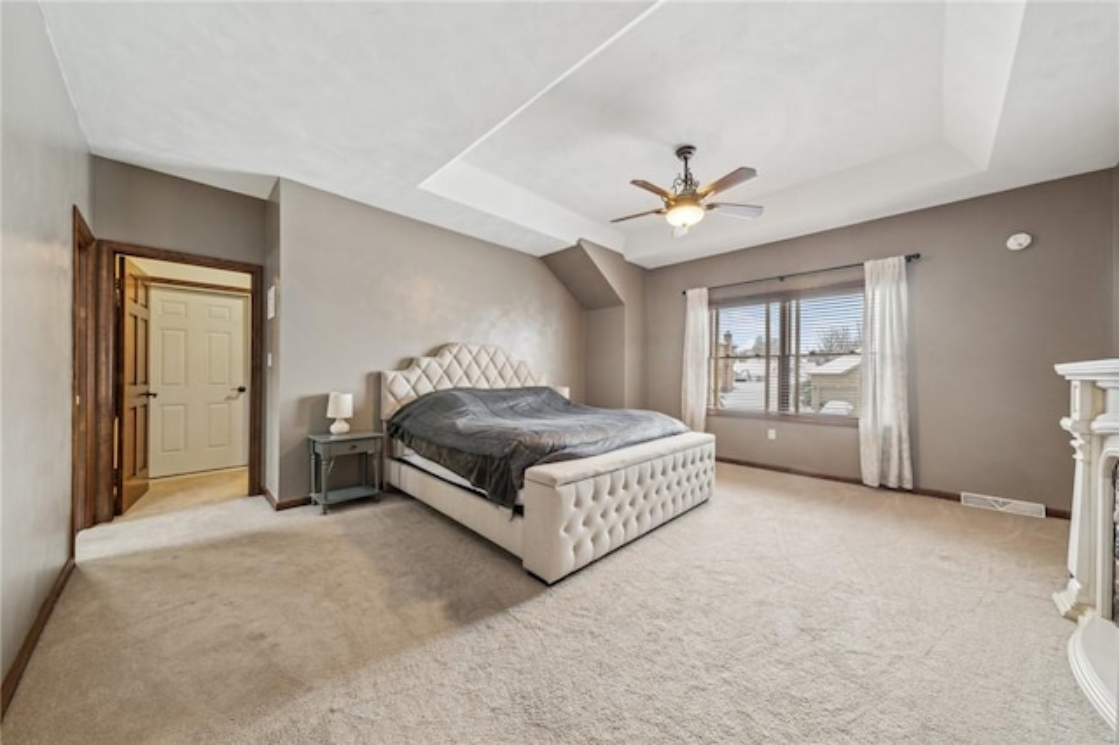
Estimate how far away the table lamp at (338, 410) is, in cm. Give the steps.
Edges: (340, 392), (338, 434)
True size ~ 37.1 cm
Size in the image = sqrt((340 - 338)**2 + (434 - 392)**2) = 42 px
Focal length ~ 410 px
Depth = focal length * true size / size in the image = 410 * 37.1 / 42 = 362.2 cm
